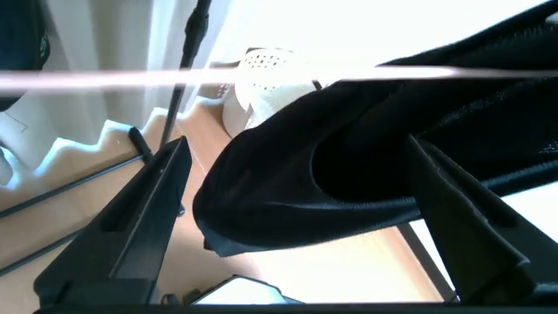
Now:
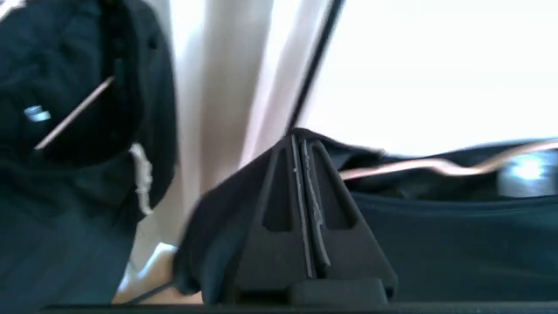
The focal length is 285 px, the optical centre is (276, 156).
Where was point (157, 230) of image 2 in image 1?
[50, 123]
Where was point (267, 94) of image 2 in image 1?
out of view
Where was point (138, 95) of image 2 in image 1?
out of view
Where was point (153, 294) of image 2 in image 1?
[58, 192]
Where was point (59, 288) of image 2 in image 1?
out of view
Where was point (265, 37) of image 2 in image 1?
out of view
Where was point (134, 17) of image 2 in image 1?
out of view
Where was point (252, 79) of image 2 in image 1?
out of view
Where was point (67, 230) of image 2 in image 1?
out of view
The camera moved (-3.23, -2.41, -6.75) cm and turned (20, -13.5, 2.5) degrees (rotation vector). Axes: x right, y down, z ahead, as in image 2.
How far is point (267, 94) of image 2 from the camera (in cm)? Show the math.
Match in image 1: out of view, so can't triangulate
Estimated depth ≈ 71.4 cm
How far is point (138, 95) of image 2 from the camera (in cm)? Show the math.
Match in image 1: out of view, so can't triangulate
Estimated depth ≈ 32.3 cm
